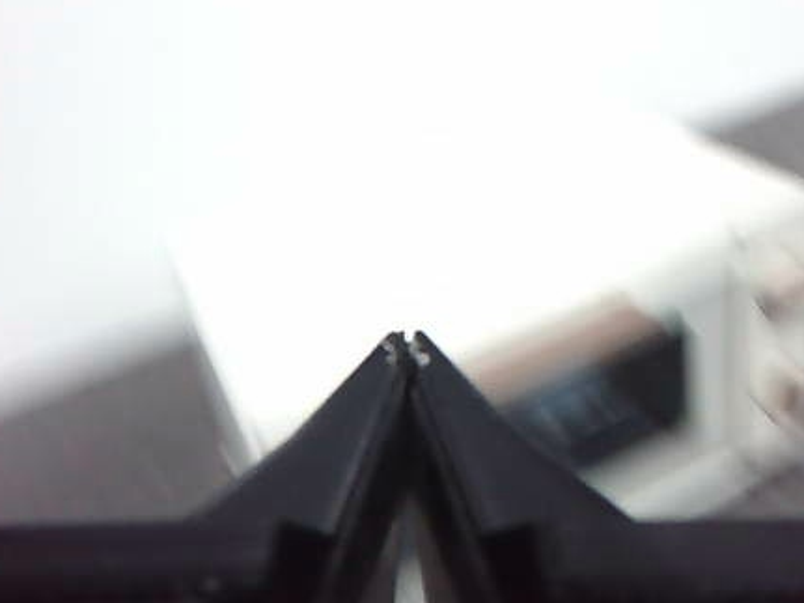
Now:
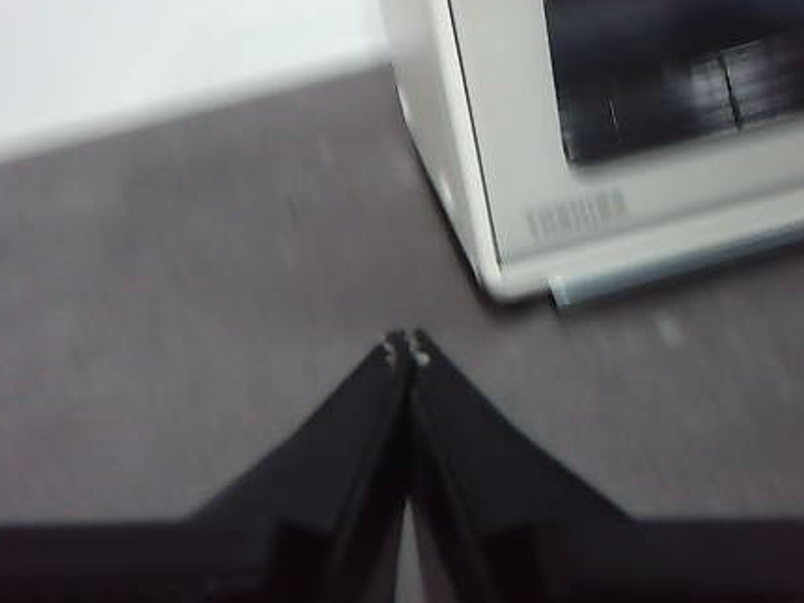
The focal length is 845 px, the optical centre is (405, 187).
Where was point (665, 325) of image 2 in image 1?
out of view
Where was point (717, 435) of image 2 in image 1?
out of view
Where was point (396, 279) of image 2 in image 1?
out of view
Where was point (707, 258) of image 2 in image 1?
out of view
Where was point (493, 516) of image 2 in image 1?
on the gripper
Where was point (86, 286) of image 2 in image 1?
out of view
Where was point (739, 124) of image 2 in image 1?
hidden
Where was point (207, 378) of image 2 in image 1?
out of view
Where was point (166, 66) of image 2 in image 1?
out of view
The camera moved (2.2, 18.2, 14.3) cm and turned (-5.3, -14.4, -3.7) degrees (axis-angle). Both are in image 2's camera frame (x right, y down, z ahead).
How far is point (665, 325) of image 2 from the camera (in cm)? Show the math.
Same point in image 1: out of view, so can't triangulate
Depth ≈ 35.1 cm
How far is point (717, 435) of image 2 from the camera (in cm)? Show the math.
Same point in image 1: out of view, so can't triangulate
Depth ≈ 29.5 cm
